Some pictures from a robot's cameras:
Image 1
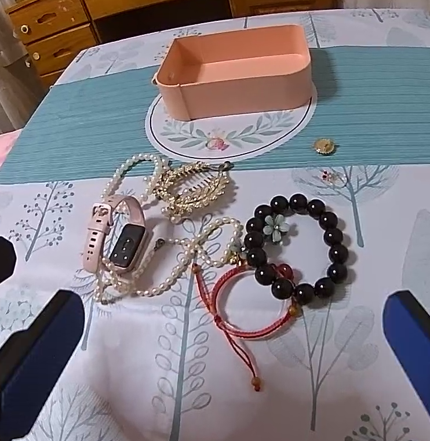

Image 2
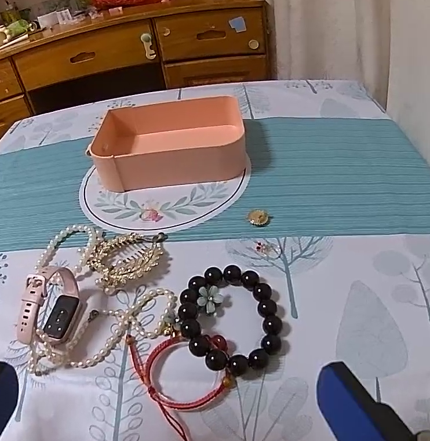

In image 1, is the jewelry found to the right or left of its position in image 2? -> Right.
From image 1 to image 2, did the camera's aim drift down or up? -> Up.
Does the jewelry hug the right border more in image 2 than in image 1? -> No.
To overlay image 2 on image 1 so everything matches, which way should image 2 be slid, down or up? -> Up.
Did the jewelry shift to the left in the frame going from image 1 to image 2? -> Yes.
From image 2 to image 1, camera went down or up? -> Down.
